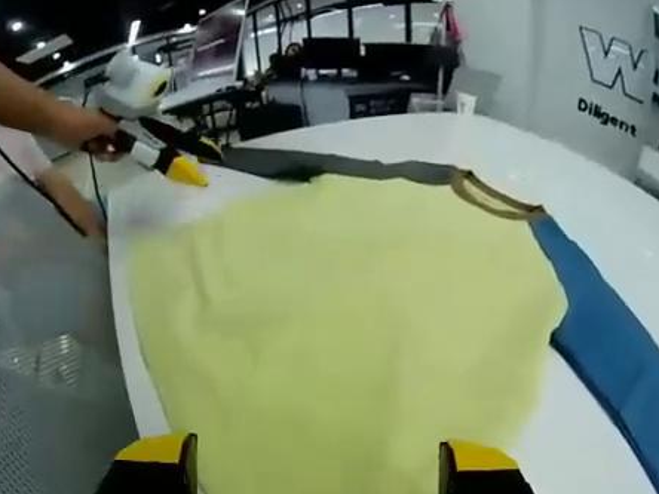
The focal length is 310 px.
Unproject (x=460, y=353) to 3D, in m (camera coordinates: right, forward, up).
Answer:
(0.086, 0.183, -0.066)

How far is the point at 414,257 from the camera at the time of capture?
270 millimetres

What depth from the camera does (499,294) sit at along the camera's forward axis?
22.7cm

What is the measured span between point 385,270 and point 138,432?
0.713 ft

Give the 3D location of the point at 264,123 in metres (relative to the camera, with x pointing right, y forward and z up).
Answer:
(-0.617, 2.935, 1.250)

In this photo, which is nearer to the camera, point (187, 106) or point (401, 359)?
point (401, 359)

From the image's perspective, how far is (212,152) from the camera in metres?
0.382

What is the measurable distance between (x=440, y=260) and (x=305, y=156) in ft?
1.093

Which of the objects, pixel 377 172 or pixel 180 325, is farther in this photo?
pixel 377 172

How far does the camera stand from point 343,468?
4.97 inches

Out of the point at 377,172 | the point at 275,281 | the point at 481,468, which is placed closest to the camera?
the point at 481,468

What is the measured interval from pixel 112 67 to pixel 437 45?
2.621 meters

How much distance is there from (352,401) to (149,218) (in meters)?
0.352

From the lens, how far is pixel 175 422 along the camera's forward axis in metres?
0.145

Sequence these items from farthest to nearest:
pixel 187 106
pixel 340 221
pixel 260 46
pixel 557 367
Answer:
pixel 260 46, pixel 187 106, pixel 340 221, pixel 557 367

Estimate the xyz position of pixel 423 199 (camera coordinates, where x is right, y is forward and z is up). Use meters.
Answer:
(0.113, 0.365, 0.059)

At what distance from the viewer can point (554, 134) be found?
193.5cm

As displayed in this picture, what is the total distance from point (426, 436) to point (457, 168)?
1.268ft

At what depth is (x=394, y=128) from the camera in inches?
27.69

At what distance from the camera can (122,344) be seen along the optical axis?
19.4cm

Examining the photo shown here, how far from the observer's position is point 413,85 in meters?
2.267

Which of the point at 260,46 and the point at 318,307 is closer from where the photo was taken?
the point at 318,307

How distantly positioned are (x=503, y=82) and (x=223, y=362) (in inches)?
105.04
